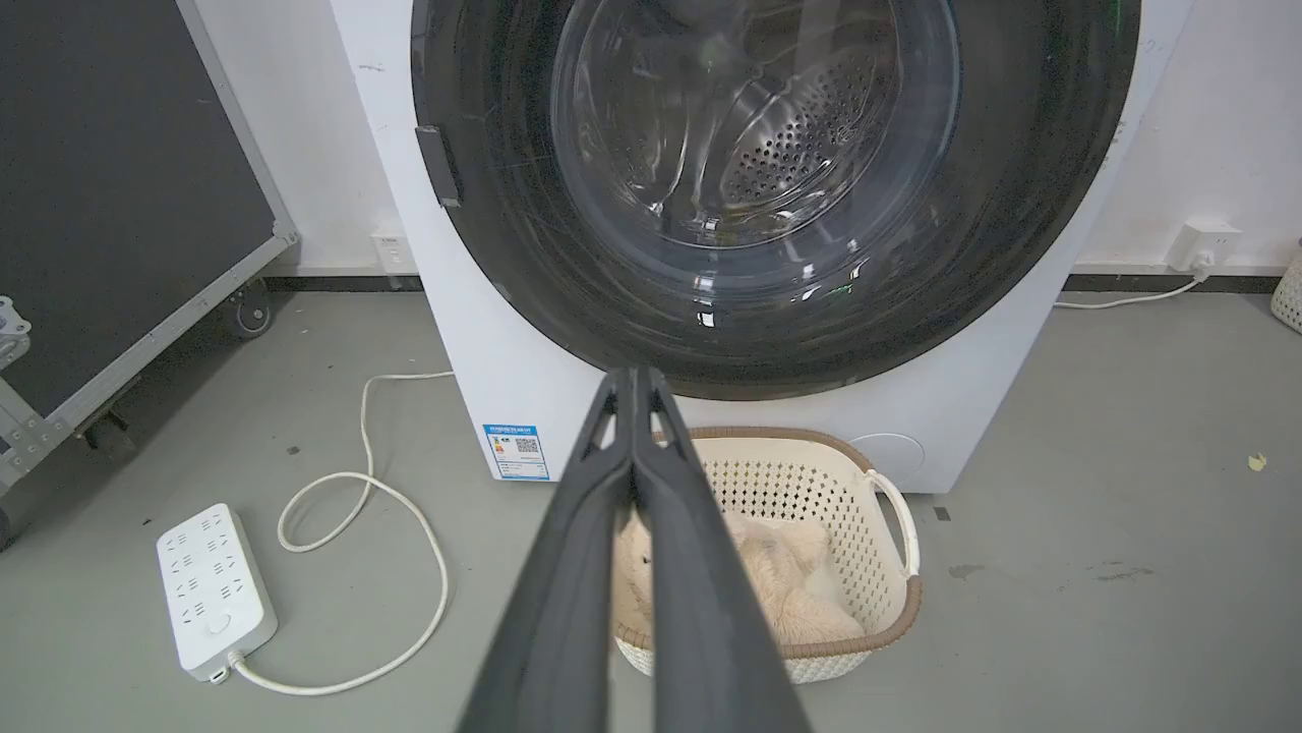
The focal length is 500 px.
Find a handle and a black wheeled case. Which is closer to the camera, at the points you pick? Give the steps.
Handle: pixel (437, 165), depth ≈ 37.5 cm
Black wheeled case: pixel (123, 193), depth ≈ 73.5 cm
Compare the depths: 37.5 < 73.5
Answer: handle
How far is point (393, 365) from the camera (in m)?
0.956
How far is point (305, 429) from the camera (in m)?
0.839
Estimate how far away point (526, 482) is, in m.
0.720
